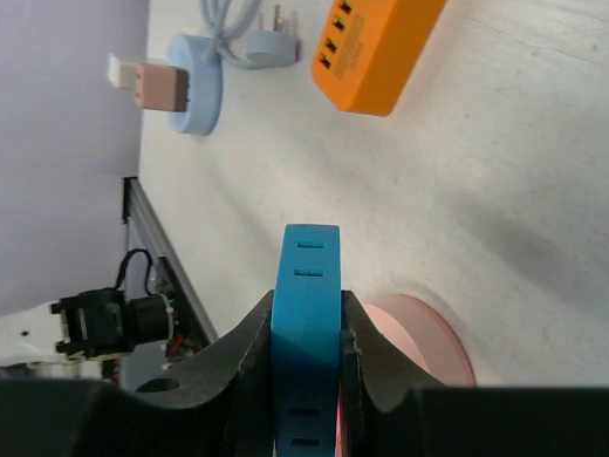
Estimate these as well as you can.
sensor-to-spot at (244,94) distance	43 centimetres
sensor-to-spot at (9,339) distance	52 centimetres
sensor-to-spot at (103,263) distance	93 centimetres
